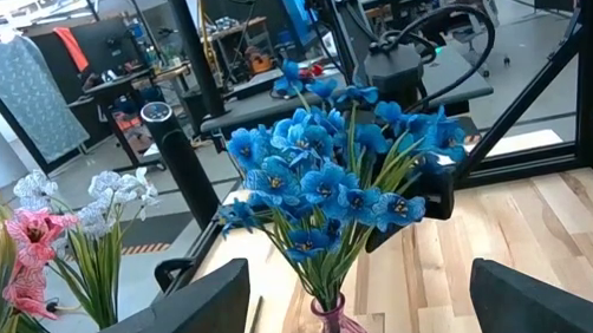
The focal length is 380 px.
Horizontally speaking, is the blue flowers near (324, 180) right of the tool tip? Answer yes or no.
No
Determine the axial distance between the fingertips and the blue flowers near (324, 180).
14.1 centimeters
